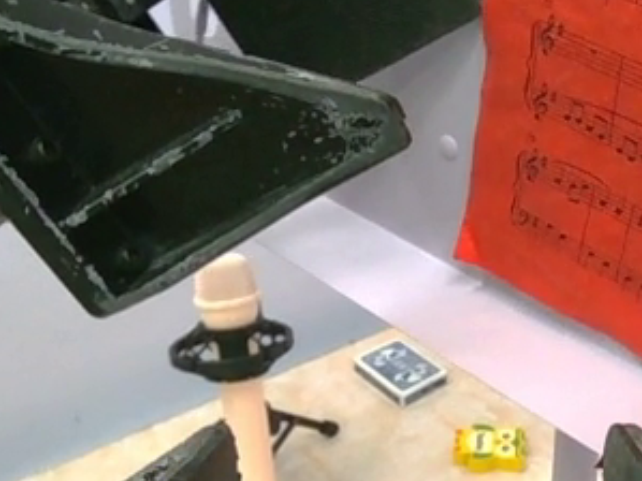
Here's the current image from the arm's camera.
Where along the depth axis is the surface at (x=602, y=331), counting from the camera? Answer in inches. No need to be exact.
11
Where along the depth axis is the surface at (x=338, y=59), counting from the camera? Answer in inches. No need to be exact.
12
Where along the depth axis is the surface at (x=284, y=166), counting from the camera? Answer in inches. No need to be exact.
8
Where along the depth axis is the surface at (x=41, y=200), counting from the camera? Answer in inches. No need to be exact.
8
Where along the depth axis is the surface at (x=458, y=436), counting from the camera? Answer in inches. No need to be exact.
36
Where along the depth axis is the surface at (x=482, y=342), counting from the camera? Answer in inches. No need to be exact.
12
